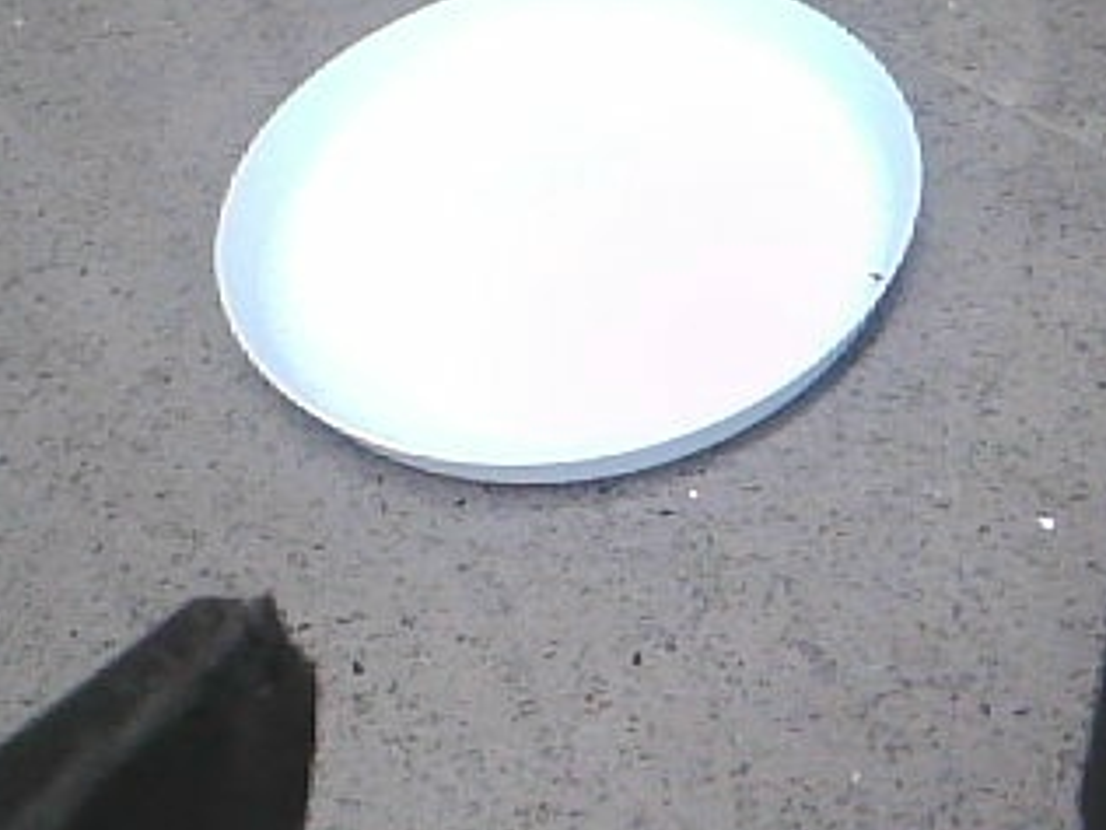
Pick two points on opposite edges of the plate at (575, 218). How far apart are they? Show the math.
Real size ≈ 18.1 cm
Opposite edges: (218, 284), (919, 167)
Size in the image = √((919 − 218)² + (284 − 167)²) = 711 px
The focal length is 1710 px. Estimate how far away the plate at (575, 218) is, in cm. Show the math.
Distance = focal length × real size ÷ size in the image = 1710 × 18.1 ÷ 711 = 43.5 cm
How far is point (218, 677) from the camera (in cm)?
10.0
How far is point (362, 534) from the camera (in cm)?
39.9
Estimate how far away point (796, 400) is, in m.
0.41
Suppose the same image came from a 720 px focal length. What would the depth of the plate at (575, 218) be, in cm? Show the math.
Distance = focal length × real size ÷ size in the image = 720 × 18.1 ÷ 711 = 18.3 cm
